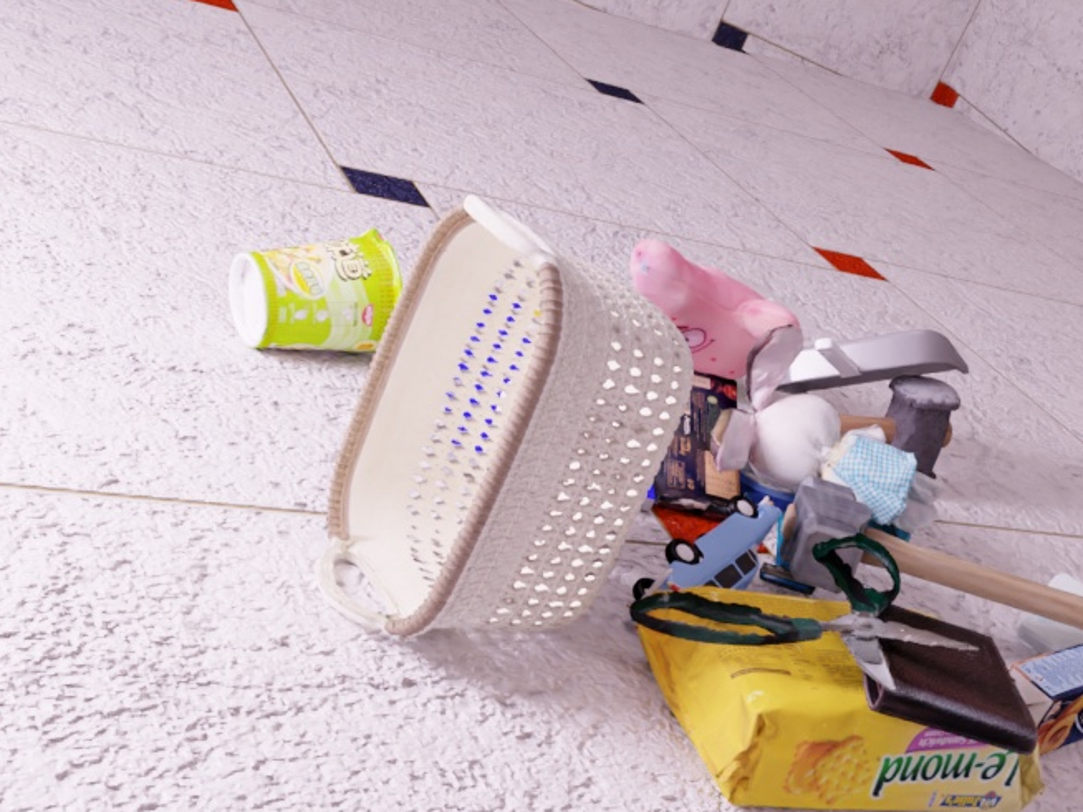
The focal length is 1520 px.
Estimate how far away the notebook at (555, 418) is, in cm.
117.4
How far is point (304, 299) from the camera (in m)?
1.12
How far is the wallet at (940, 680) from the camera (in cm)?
90.1
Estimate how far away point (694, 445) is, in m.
1.20
